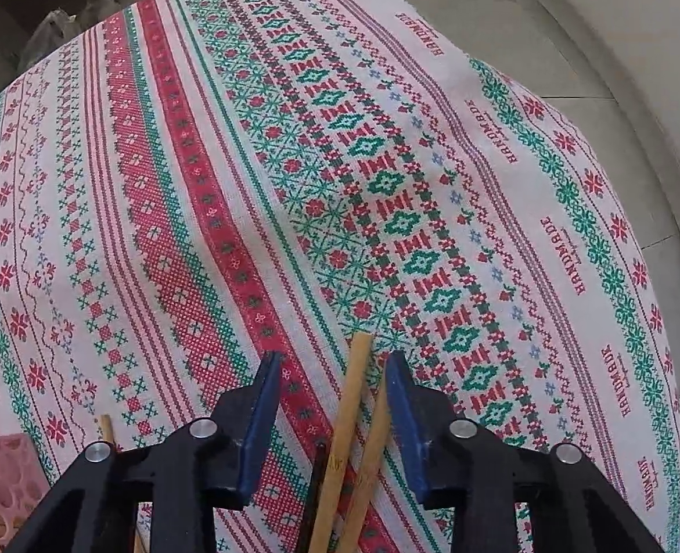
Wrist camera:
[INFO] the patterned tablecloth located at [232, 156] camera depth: 14.7 centimeters
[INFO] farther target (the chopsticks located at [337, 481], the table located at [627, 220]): the table
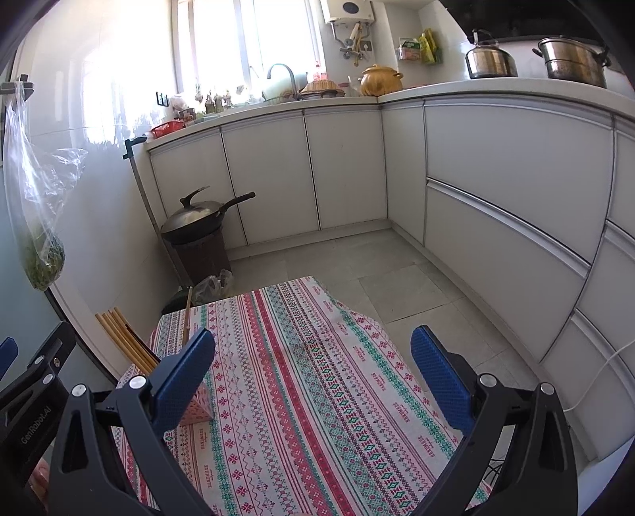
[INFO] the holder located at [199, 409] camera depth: 30.8 centimeters
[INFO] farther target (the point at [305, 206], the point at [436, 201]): the point at [305, 206]
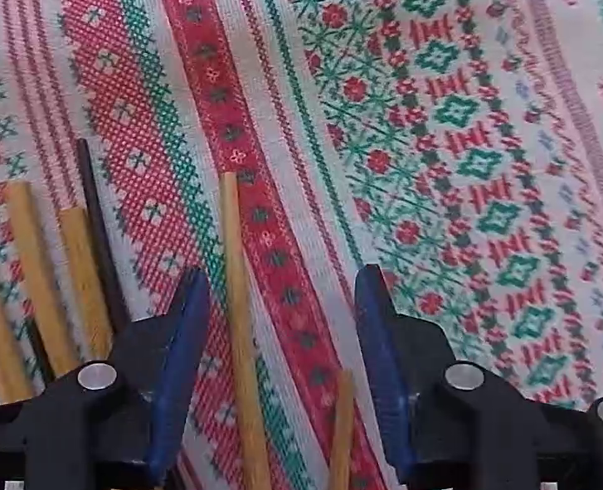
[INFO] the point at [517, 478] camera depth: 6.2 centimeters
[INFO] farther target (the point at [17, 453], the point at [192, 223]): the point at [192, 223]
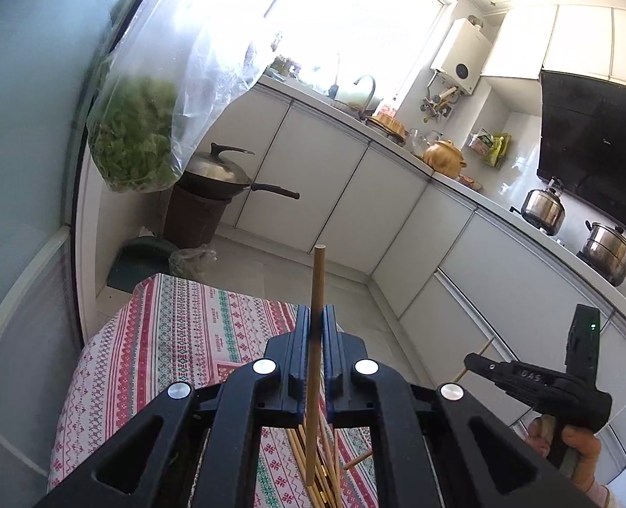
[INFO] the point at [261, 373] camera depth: 7.9 centimeters
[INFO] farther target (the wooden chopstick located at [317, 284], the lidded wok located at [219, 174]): the lidded wok
